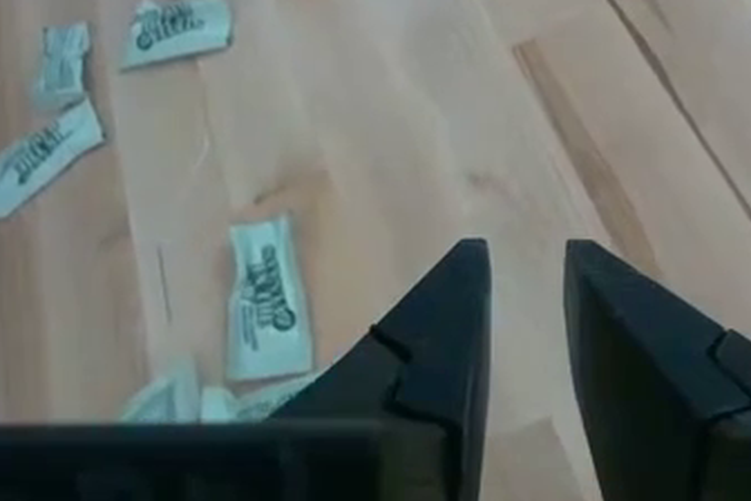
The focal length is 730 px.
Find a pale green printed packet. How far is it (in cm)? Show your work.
Position in the image: (269, 325)
Opposite edges: (269, 222), (269, 376)
Size in the image = 376 − 222 = 154 px
True size ≈ 5.9 cm
Distance from the camera = focal length × true size ÷ size in the image = 730 × 5.9 ÷ 154 = 28.0 cm
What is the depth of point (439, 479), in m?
0.051
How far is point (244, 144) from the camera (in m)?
0.309
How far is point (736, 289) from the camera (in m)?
0.233
